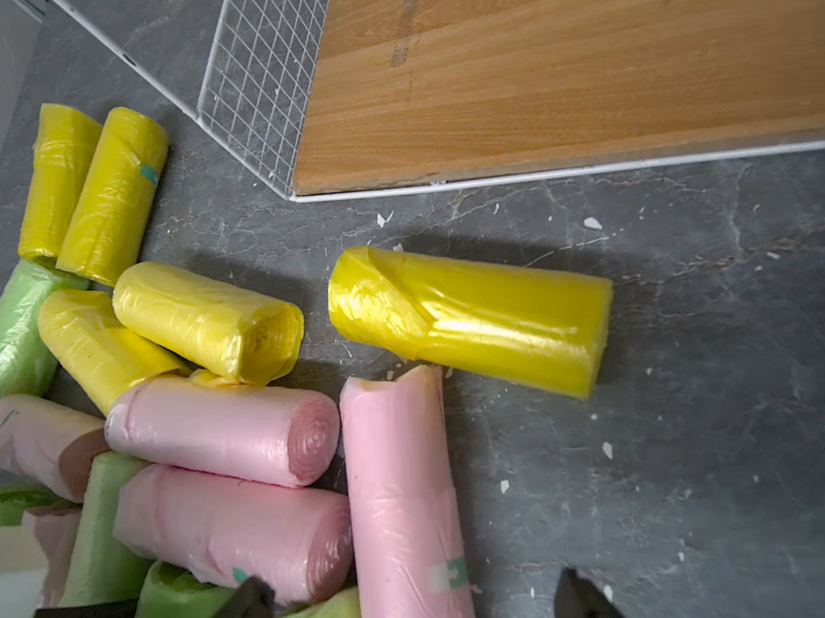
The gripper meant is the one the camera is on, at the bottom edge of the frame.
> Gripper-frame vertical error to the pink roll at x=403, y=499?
0.048 m down
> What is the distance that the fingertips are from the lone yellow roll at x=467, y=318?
around 0.112 m
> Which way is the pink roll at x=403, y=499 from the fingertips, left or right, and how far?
0.009 m left
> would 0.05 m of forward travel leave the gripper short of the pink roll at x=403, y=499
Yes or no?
yes
